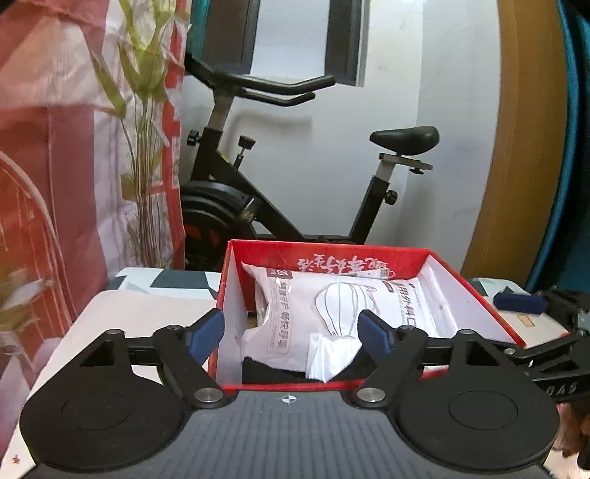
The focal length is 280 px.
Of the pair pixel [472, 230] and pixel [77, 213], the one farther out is pixel [472, 230].
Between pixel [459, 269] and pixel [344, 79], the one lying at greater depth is pixel [344, 79].
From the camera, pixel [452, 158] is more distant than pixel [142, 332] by forty-seven centimetres.
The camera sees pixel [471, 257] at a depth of sixty-nine centimetres.
